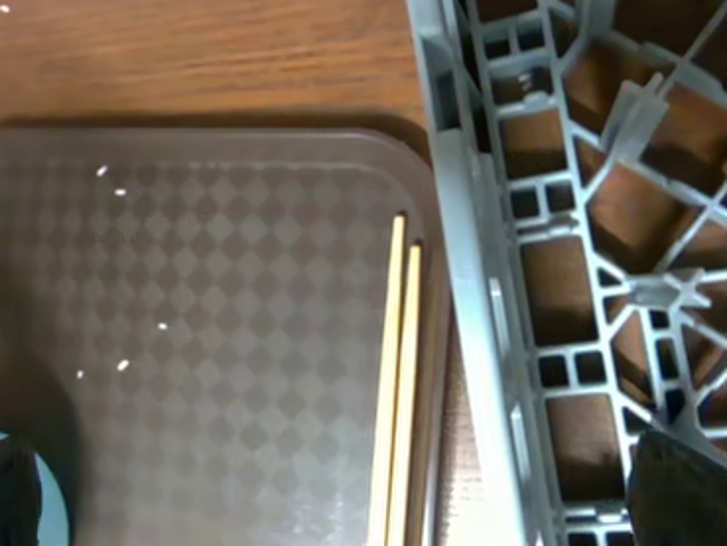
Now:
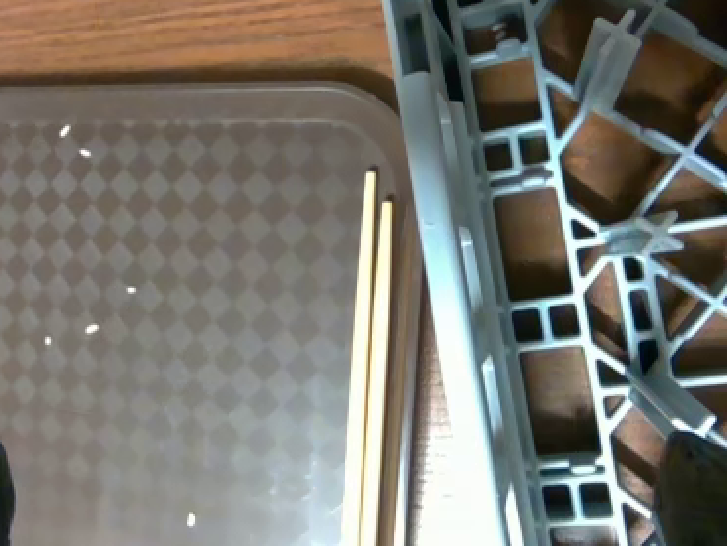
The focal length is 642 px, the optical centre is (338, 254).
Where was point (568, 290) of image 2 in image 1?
[594, 337]
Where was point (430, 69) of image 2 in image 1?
[462, 125]
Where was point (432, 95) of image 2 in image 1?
[464, 150]
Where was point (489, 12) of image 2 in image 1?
[516, 64]
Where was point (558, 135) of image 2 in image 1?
[584, 184]
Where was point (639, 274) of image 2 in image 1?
[665, 323]
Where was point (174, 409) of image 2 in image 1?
[200, 445]
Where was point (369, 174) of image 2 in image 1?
[397, 218]
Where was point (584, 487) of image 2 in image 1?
[610, 536]
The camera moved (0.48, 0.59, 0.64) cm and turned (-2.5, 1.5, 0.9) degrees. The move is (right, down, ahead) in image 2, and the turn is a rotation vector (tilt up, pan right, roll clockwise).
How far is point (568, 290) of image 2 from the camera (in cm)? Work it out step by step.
Same point in image 1: (594, 337)
Lens distortion: small
With the camera's turn undone = (594, 337) rotated by (2.5, -1.5, -0.9) degrees = (575, 304)
Shift in y = 304 − 290 = 14 px
Pixels from centre = 304 − 254 = 50 px
Depth = (focal length × move down − pixels from centre × move ahead) / shift = (642 × 0.59 − 50 × 0.64) / 14 = (378.78 − 32) / 14 = 346.78 / 14 = 24.8 cm
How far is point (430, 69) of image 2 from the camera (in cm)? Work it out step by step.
Same point in image 1: (462, 125)
Lens distortion: small
With the camera's turn undone = (462, 125) rotated by (2.5, -1.5, -0.9) degrees = (444, 94)
Shift in y = 94 − 69 = 25 px
Pixels from centre = 94 − 254 = -160 px
Depth = (focal length × move down − pixels from centre × move ahead) / shift = (642 × 0.59 − (-160) × 0.64) / 25 = (378.78 − (-102.4)) / 25 = 481.18 / 25 = 19.2 cm
